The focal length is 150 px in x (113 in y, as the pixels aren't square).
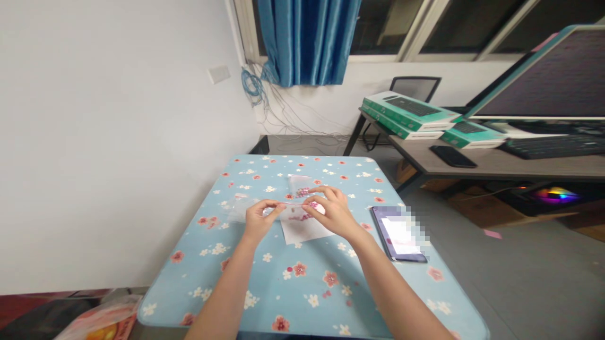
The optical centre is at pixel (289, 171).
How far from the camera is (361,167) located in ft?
1.925

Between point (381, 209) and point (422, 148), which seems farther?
point (422, 148)

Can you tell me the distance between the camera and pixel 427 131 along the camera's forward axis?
614 mm

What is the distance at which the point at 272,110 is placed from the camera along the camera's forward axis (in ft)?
6.049

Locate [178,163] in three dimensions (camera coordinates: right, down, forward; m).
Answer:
(-0.467, -0.043, 0.636)

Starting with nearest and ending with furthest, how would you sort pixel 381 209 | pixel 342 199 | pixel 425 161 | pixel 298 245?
pixel 342 199 → pixel 298 245 → pixel 381 209 → pixel 425 161

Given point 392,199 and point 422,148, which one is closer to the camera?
point 392,199

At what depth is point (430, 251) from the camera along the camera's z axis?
13.10 inches

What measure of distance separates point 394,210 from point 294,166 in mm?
367

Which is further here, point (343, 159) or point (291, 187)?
point (343, 159)

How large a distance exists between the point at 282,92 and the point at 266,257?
192.7cm

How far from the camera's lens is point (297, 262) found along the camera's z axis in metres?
0.327

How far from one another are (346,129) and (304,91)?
0.906 metres

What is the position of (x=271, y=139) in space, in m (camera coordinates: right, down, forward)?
(-0.231, -0.547, 1.989)

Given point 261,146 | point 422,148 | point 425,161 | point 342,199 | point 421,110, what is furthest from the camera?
point 261,146

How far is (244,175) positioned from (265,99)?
4.959 feet

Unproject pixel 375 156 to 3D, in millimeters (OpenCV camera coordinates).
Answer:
(985, -221, 1714)

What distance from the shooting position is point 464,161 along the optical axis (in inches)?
19.58

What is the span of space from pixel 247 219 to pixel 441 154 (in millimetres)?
710

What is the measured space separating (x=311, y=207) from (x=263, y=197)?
0.209 meters

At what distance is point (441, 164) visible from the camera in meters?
0.492

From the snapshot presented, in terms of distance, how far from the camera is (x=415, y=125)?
2.049ft

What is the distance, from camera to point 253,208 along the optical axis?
12.02 inches
